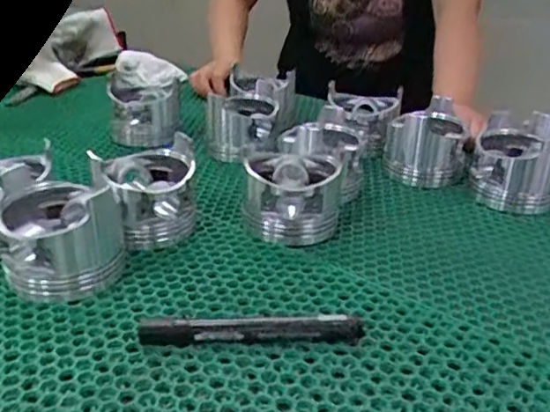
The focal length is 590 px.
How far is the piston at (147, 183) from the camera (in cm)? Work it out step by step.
Endpoints: (176, 132), (176, 244)
Physical size ≈ 9.7 cm
Apparent size = 244 − 132 = 112 px
Distance = focal length × physical size ÷ apparent size = 590 × 9.7 ÷ 112 = 51.1 cm
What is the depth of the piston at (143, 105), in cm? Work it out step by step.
Endpoints: (116, 70), (117, 144)
Physical size ≈ 9.2 cm
Apparent size = √((117 − 116)² + (144 − 70)²) = 74 px
Distance = focal length × physical size ÷ apparent size = 590 × 9.2 ÷ 74 = 73.4 cm
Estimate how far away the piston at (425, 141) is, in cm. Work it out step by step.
Endpoints: (433, 96), (433, 189)
Physical size ≈ 10.3 cm
Apparent size = 189 − 96 = 93 px
Distance = focal length × physical size ÷ apparent size = 590 × 10.3 ÷ 93 = 65.3 cm
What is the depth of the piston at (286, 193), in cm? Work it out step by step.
Endpoints: (243, 199), (339, 199)
Physical size ≈ 8.6 cm
Apparent size = 339 − 243 = 96 px
Distance = focal length × physical size ÷ apparent size = 590 × 8.6 ÷ 96 = 52.9 cm
